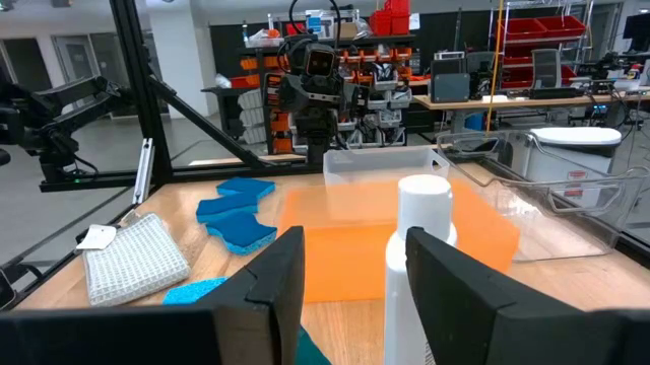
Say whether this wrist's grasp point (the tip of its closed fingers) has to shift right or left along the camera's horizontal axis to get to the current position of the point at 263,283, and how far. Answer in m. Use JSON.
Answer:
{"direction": "left", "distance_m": 0.024}

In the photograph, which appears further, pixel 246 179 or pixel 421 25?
pixel 421 25

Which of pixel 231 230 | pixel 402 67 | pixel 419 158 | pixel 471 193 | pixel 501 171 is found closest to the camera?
pixel 471 193

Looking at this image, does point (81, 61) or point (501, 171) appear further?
point (81, 61)

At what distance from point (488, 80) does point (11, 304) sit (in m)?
3.257

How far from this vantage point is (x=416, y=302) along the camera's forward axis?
3.75 inches

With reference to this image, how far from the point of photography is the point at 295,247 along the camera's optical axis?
87 millimetres

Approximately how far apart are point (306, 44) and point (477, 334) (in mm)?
587

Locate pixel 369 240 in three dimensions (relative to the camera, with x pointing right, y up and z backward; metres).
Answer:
(0.038, -0.054, -0.314)

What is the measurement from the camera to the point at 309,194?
18.70 inches

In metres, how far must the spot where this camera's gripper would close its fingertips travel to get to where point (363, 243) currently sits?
0.211

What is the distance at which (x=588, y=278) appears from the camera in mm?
358

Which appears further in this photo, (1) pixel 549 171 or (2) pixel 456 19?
(2) pixel 456 19

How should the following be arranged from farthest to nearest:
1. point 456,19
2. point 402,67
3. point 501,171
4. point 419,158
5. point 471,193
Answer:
1. point 456,19
2. point 402,67
3. point 501,171
4. point 419,158
5. point 471,193

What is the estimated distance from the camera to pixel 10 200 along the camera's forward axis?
297.0 cm

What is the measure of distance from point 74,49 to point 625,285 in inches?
207.08

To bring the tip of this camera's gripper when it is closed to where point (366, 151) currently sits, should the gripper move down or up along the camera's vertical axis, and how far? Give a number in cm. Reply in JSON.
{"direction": "up", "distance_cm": 7.7}

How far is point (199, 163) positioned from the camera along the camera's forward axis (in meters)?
0.848

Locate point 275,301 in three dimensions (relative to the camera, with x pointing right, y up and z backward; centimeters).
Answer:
(-1.0, -2.3, -6.3)

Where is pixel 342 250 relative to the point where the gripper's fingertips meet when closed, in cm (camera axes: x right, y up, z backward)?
(0.2, -4.6, -21.0)

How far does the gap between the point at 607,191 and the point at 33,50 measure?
546.8cm

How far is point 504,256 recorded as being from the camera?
12.78 inches

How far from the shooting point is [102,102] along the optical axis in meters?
0.693

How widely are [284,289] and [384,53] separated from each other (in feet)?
8.538

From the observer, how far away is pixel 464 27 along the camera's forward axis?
3641 millimetres

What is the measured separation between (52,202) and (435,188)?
12.086 ft

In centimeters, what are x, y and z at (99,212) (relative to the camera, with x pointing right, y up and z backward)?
(-184.0, -23.2, -261.9)
